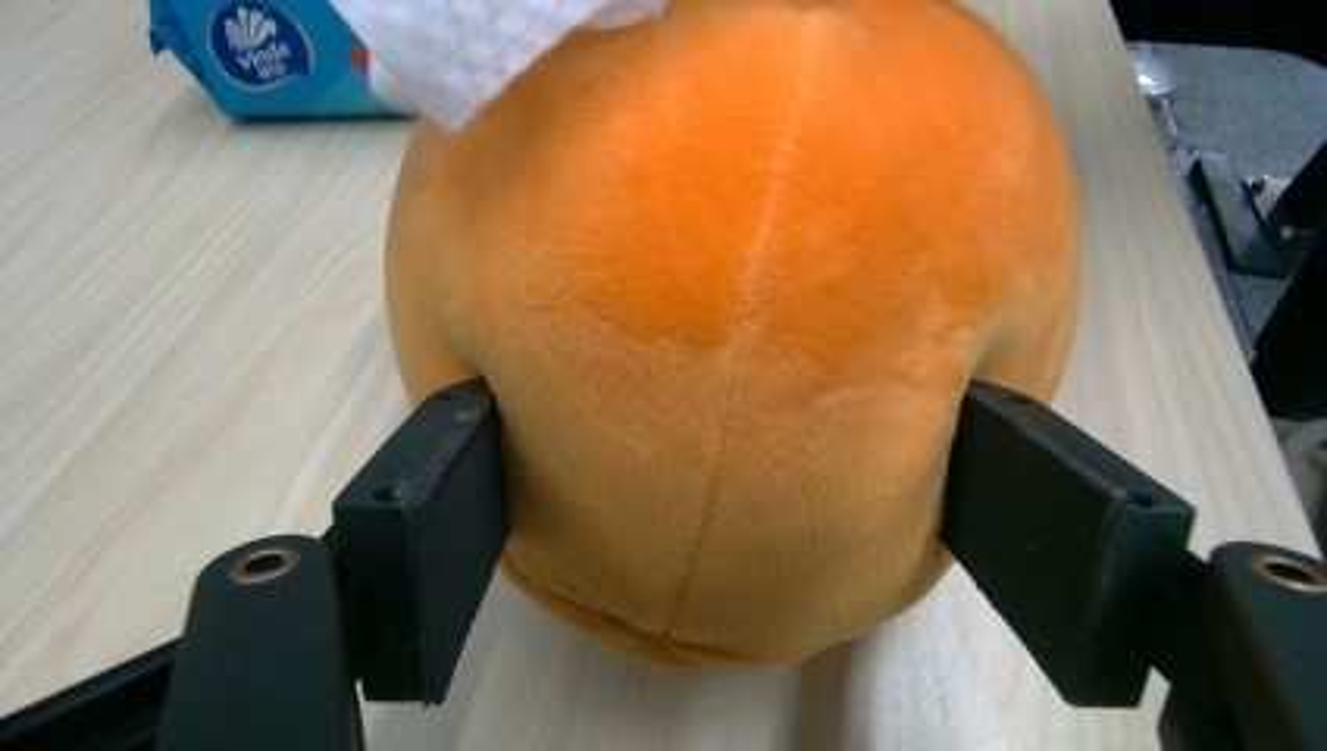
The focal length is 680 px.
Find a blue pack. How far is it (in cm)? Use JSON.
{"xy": [258, 54], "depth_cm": 23.4}
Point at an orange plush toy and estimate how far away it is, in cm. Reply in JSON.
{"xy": [737, 314], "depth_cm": 7.3}
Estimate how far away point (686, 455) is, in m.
0.075
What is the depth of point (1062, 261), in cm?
9.1
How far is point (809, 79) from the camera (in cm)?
7.8
